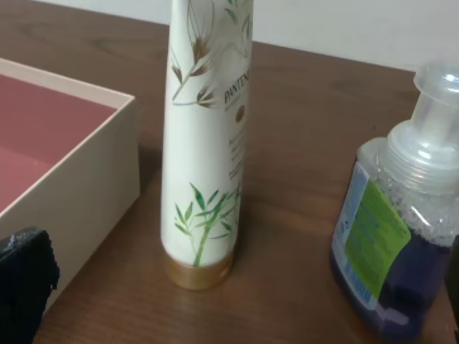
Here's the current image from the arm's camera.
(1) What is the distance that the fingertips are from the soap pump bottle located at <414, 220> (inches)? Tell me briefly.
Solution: 5.4 inches away.
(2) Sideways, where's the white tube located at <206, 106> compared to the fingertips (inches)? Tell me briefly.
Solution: Maybe 0.7 inches to the left.
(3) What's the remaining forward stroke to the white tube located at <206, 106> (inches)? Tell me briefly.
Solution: Still 3.8 inches.
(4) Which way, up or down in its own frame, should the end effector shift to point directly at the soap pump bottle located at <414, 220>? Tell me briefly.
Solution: Shift down.
